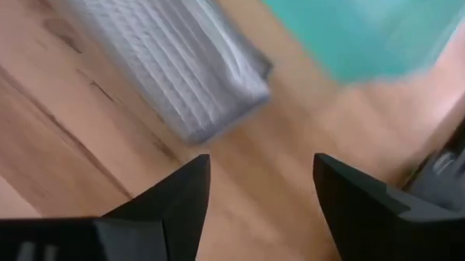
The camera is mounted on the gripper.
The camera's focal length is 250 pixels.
To bring the tool in line with the grey waffle towel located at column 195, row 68, nudge it left.
The forward offset of the grey waffle towel from the gripper's fingertips along the approach axis is 92 mm.
